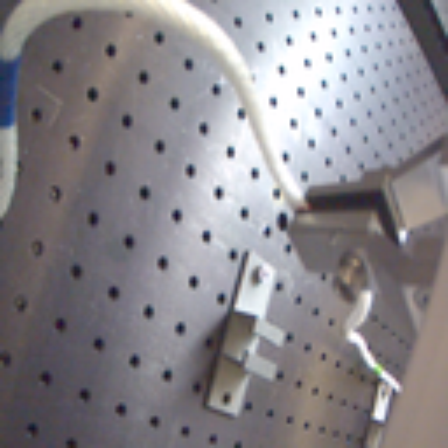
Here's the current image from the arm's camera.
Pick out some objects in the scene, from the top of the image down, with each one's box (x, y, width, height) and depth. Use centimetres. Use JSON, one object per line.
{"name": "silver metal bracket", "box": [206, 252, 78, 164], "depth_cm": 26.4}
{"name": "silver metal bracket", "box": [364, 382, 28, 66], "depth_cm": 38.7}

